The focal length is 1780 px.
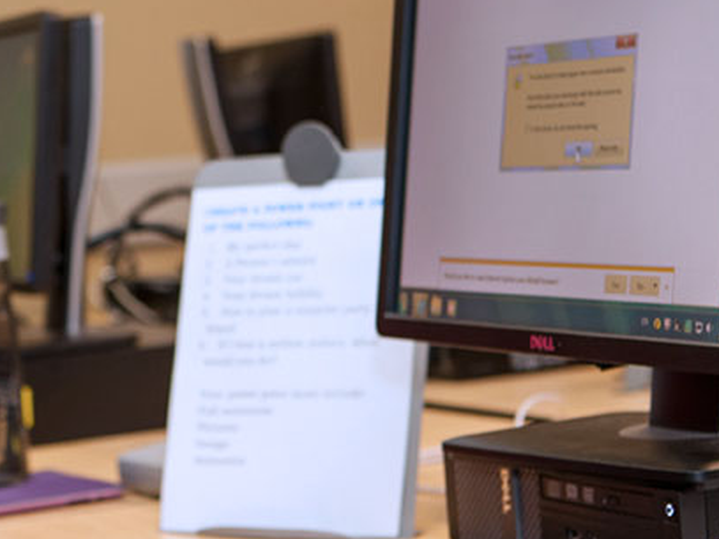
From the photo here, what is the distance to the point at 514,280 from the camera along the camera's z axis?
1315 millimetres

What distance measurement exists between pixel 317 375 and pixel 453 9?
1.13ft

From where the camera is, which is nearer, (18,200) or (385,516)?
(385,516)

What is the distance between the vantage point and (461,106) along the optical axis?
1.36m

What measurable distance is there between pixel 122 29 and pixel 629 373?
234 cm

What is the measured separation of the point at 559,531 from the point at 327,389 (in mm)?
359

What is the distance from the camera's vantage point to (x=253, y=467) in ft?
5.00

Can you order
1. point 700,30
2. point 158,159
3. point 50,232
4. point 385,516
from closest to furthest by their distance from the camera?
1. point 700,30
2. point 385,516
3. point 50,232
4. point 158,159

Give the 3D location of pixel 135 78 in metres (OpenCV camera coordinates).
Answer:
(-0.53, -0.45, 4.18)

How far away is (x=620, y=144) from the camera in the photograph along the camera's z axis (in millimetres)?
1233

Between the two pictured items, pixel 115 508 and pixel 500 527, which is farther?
pixel 115 508

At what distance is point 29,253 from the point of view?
2.09 m

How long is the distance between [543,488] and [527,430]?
10 centimetres

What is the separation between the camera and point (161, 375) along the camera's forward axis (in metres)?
2.12

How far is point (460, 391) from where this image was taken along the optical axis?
7.27 ft

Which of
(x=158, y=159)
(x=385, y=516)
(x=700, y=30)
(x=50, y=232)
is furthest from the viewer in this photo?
(x=158, y=159)

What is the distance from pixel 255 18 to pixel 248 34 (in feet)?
0.14

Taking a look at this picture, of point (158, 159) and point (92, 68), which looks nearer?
point (92, 68)

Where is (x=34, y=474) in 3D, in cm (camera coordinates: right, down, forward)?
(-33, 21, 180)

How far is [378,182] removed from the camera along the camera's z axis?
5.05ft

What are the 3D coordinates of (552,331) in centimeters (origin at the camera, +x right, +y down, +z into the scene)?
(13, 4, 128)

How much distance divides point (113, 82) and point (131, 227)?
141cm

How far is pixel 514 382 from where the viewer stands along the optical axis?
89.9 inches
